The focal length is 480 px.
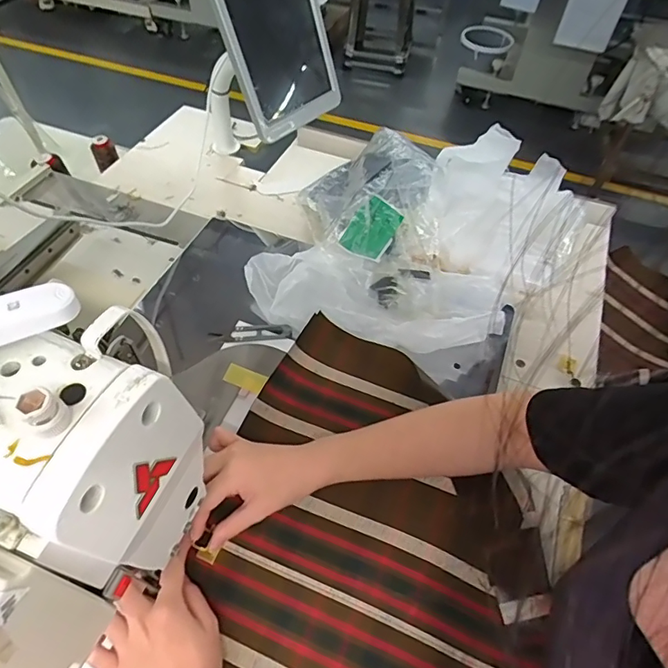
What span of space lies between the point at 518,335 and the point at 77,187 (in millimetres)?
710

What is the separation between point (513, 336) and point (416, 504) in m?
0.279

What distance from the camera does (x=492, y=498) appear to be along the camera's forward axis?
470 millimetres

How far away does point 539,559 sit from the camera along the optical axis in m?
0.435

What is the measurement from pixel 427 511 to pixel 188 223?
0.536 meters

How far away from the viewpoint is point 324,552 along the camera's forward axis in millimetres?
443

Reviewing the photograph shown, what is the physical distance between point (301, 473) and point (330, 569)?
89mm

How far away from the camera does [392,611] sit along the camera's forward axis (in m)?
0.415

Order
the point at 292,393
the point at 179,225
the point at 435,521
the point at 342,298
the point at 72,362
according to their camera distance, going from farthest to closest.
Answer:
the point at 179,225 → the point at 342,298 → the point at 292,393 → the point at 435,521 → the point at 72,362

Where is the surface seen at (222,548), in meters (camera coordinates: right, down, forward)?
(-0.103, 0.197, 0.443)

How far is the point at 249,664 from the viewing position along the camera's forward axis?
394mm

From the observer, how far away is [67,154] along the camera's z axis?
3.210ft

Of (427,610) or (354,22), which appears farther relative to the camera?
(354,22)

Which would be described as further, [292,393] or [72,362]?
[292,393]

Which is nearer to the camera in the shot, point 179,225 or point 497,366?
point 497,366

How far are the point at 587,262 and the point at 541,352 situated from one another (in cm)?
19.8

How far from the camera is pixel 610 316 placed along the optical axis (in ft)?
3.632

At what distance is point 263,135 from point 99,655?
0.585 m

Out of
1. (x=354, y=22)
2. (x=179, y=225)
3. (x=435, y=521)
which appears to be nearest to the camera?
(x=435, y=521)

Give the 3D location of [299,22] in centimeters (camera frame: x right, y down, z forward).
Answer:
(-4.4, -40.1, 62.2)

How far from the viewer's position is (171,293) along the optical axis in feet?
2.053

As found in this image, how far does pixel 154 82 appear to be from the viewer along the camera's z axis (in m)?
2.387

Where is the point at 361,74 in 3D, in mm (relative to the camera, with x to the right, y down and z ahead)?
(145, -1383, 2571)
